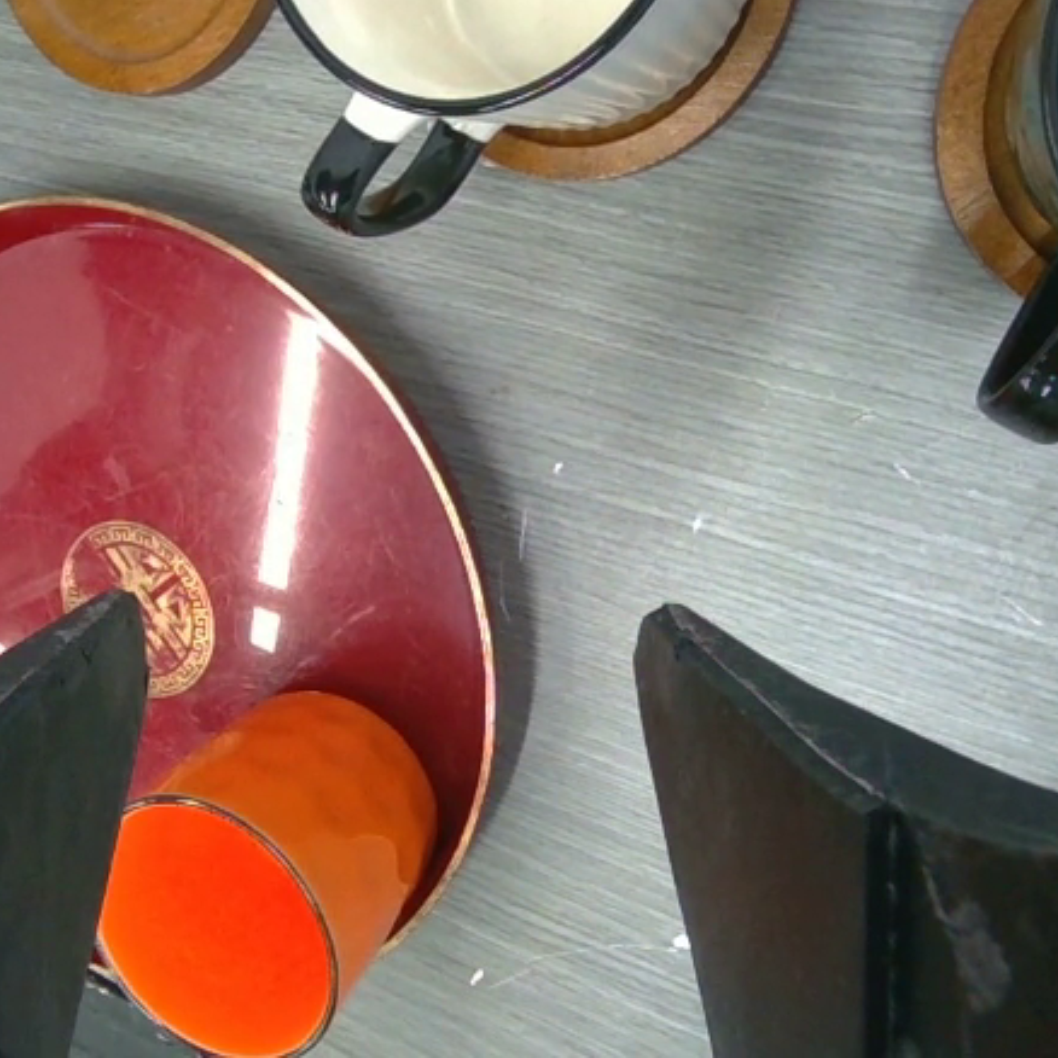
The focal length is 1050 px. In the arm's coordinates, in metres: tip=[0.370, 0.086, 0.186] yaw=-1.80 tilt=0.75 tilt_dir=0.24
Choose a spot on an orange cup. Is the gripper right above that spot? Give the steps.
Orange cup: at (276, 841)
Spot straight below the gripper: (628, 435)
Offset right in the image ~ -0.077 m
Offset up in the image ~ -0.106 m
Image right, in the arm's axes = (cos(yaw), sin(yaw)) = (cos(-1.80), sin(-1.80)) = (-0.227, -0.974)
Image up, in the arm's axes = (-sin(yaw), cos(yaw)) = (0.974, -0.227)
Move = offset right * image right + offset up * image up = -0.077 * (-0.227, -0.974) + (-0.106) * (0.974, -0.227) = (-0.086, 0.099) m
New position = tip + move = (0.370, 0.086) + (-0.086, 0.099) = (0.284, 0.185) m
Distance to move = sqrt((-0.086)**2 + 0.099**2) = 0.131 m
Lined up (within 0.02 m)? 0.131 >= 0.02, so no
